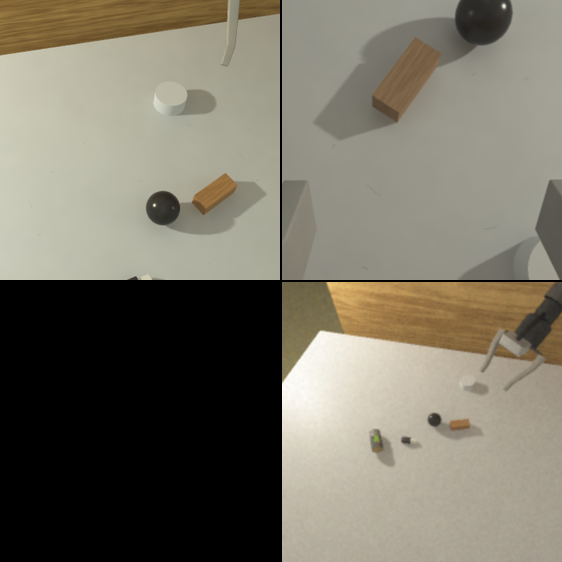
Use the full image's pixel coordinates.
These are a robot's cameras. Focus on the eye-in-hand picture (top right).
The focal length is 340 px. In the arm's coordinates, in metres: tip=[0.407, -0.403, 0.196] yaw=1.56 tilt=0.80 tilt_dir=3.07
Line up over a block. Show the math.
Block: pixel (405, 80)
Going straight down, the gripper lands at: (399, 224)
Offset right in the image: about 0.003 m
Offset up in the image: about 0.101 m
Image right, in the arm's axes = (cos(yaw), sin(yaw)) = (cos(1.56), sin(1.56)) = (0.011, 1.000)
Image up, in the arm's axes = (-sin(yaw), cos(yaw)) = (-1.000, 0.011)
Move = offset right * image right + offset up * image up = 0.003 * (0.011, 1.000) + 0.101 * (-1.000, 0.011) = (-0.101, 0.004) m
New position = tip + move = (0.407, -0.403) + (-0.101, 0.004) = (0.306, -0.399) m
Distance to move = sqrt((-0.101)^2 + 0.004^2) = 0.101 m
Already lined up (within 0.02 m)? 0.101 >= 0.02, so no
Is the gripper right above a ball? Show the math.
Ball: pixel (483, 15)
Going straight down, the gripper lands at: (399, 224)
Offset right in the image: about 0.056 m
Offset up in the image: about 0.144 m
Image right, in the arm's axes = (cos(yaw), sin(yaw)) = (cos(1.56), sin(1.56)) = (0.011, 1.000)
Image up, in the arm's axes = (-sin(yaw), cos(yaw)) = (-1.000, 0.011)
Move = offset right * image right + offset up * image up = 0.056 * (0.011, 1.000) + 0.144 * (-1.000, 0.011) = (-0.143, 0.058) m
New position = tip + move = (0.407, -0.403) + (-0.143, 0.058) = (0.264, -0.345) m
Distance to move = sqrt((-0.143)^2 + 0.058^2) = 0.154 m
Lined up (within 0.02 m)? 0.154 >= 0.02, so no
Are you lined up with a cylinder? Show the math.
Cylinder: pixel (540, 277)
Going straight down, the gripper lands at: (399, 224)
Offset right in the image: about 0.087 m
Offset up in the image: about -0.035 m
Image right, in the arm's axes = (cos(yaw), sin(yaw)) = (cos(1.56), sin(1.56)) = (0.011, 1.000)
Image up, in the arm's axes = (-sin(yaw), cos(yaw)) = (-1.000, 0.011)
Move = offset right * image right + offset up * image up = 0.087 * (0.011, 1.000) + (-0.035) * (-1.000, 0.011) = (0.036, 0.087) m
New position = tip + move = (0.407, -0.403) + (0.036, 0.087) = (0.443, -0.316) m
Distance to move = sqrt(0.036^2 + 0.087^2) = 0.094 m
Lined up (within 0.02 m)? 0.094 >= 0.02, so no
